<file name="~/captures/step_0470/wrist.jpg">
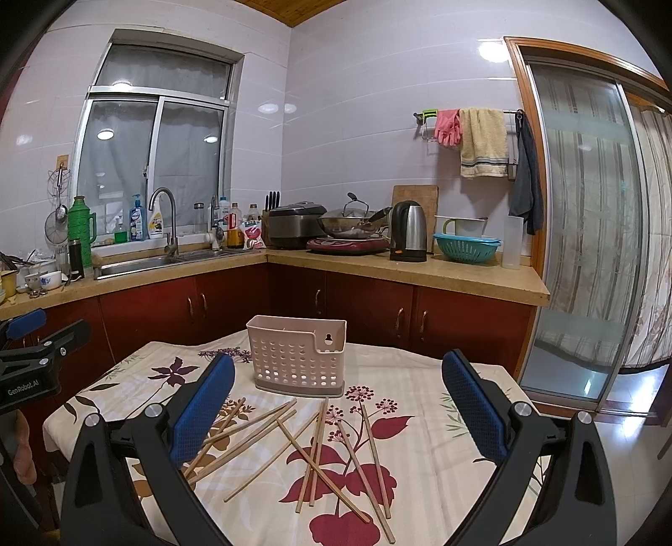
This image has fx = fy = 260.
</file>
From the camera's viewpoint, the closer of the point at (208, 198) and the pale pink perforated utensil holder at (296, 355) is the pale pink perforated utensil holder at (296, 355).
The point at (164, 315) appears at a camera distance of 81.3 centimeters.
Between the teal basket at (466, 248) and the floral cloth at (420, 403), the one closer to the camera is the floral cloth.
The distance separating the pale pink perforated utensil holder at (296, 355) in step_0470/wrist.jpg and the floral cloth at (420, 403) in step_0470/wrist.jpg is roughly 26.0 centimeters.
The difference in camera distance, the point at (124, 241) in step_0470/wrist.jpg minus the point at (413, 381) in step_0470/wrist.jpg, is 52.2 centimeters.
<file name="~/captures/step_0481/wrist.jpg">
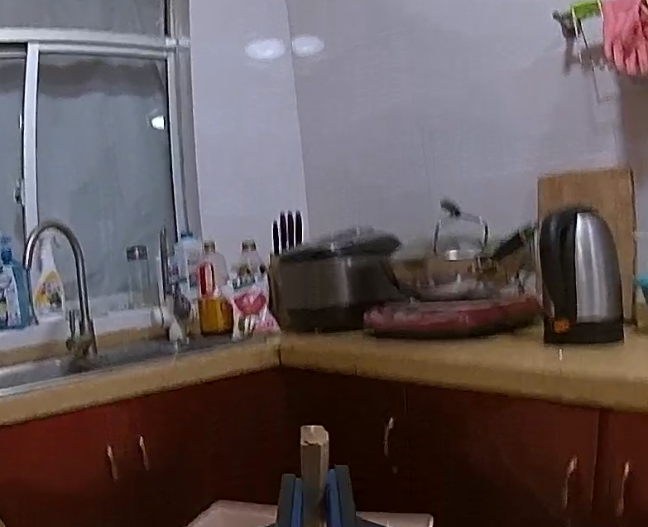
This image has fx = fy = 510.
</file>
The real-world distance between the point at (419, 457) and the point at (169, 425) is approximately 48.7 centimeters.
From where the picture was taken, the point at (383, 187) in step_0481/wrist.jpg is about 163.4 centimeters away.
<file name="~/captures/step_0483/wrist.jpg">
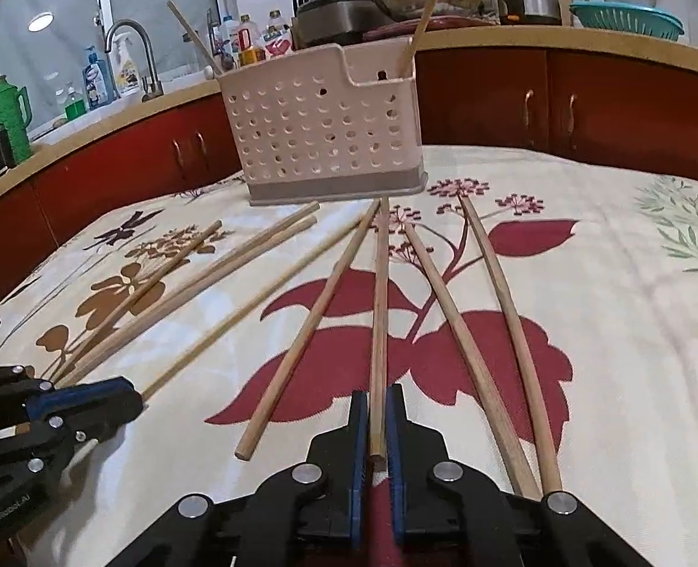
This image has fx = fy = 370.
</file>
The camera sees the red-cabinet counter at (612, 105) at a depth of 43.0 centimeters.
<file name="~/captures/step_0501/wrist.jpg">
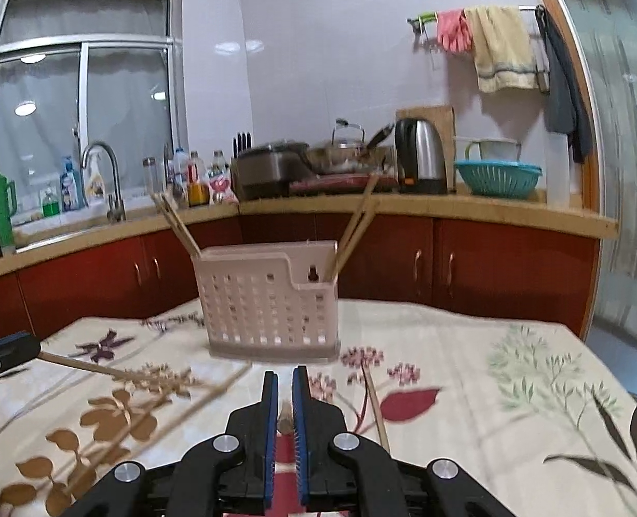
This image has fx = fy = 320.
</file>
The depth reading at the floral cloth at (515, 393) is 29.3 centimeters.
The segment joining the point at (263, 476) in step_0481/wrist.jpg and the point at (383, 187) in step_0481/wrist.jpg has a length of 97.7 centimeters.
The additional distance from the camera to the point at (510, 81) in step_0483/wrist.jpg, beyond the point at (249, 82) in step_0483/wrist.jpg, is 24.1 centimeters.
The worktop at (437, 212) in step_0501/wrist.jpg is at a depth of 65.8 centimeters.
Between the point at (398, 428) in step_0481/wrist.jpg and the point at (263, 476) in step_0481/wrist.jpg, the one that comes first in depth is the point at (398, 428) in step_0481/wrist.jpg.
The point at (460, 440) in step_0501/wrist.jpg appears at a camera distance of 24.1 centimeters.
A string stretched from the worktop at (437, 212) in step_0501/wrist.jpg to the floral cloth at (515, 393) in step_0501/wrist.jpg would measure 44.3 centimeters.
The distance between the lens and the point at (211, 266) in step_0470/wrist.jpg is 95.4 centimeters.
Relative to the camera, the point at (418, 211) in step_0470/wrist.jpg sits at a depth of 91.6 centimeters.
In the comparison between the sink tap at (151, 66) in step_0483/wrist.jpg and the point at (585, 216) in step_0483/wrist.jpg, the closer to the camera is the point at (585, 216) in step_0483/wrist.jpg.
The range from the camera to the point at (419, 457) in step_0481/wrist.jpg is 81.2 centimeters.
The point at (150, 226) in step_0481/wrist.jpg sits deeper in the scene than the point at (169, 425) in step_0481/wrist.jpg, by 79.3 centimeters.
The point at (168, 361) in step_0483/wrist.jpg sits 18.8 centimeters from the camera.
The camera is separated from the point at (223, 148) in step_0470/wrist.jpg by 153.5 centimeters.
